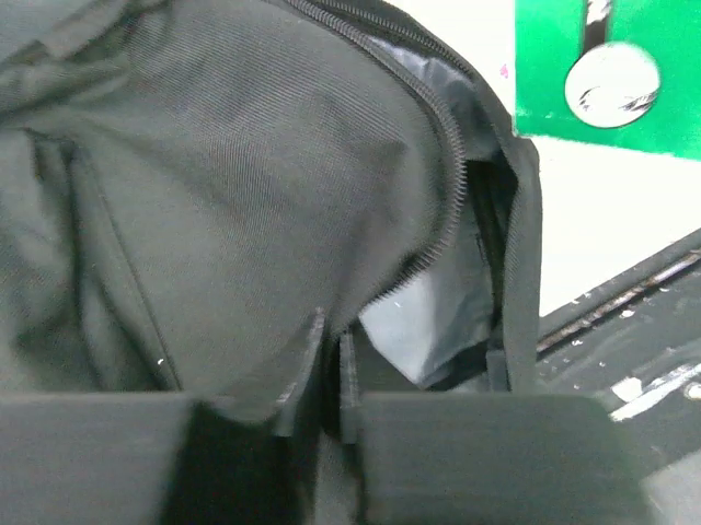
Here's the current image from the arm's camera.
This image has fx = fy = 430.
(1) Depth of pixel (454, 26) from the viewer, in millimetres?
Solution: 225 millimetres
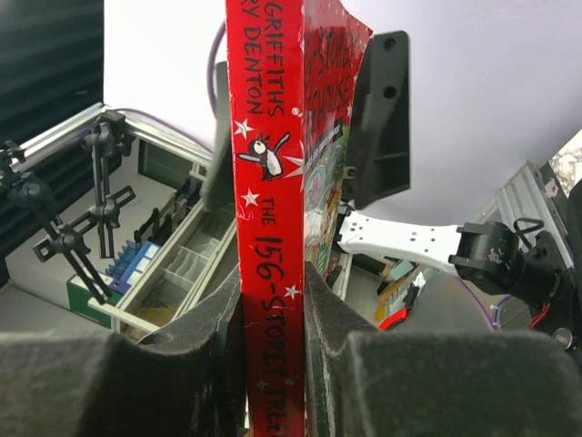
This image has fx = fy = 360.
(2) Depth of pixel (42, 103) from the viewer, in millimetres?
Solution: 2035 millimetres
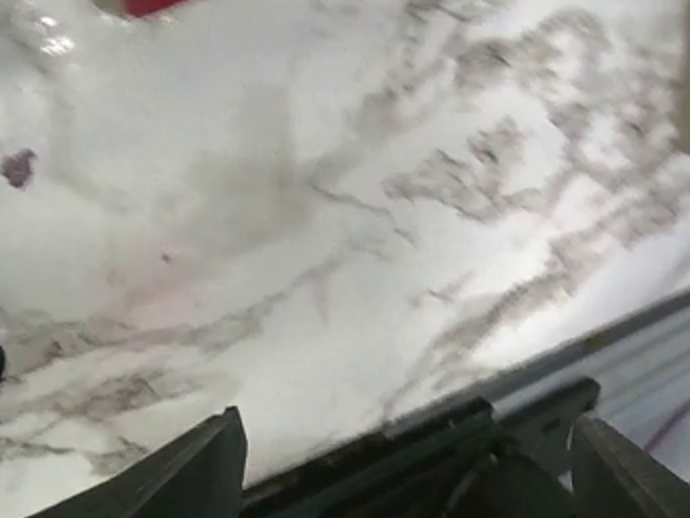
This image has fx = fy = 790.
(3) Depth of pixel (321, 107) from the viewer, in millimetres?
Solution: 248 millimetres
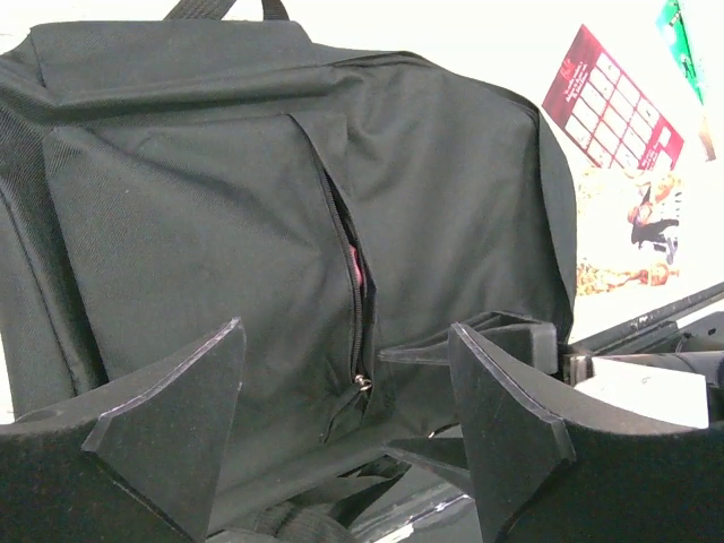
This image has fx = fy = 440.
(4) Depth of pixel (580, 201) from the viewer, in millimetres?
Solution: 459 millimetres
